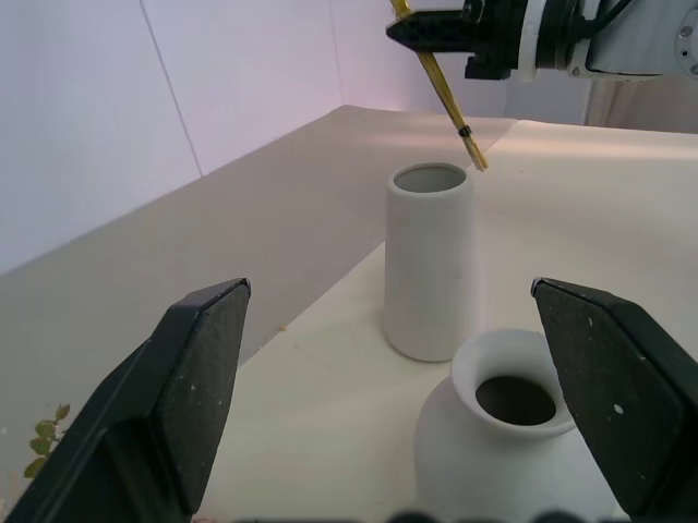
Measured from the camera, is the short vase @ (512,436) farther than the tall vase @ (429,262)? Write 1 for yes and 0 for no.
0
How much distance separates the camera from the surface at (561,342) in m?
0.091 m
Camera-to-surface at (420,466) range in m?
0.170 m
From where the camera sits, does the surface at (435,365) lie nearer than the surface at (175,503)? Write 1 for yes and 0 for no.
0
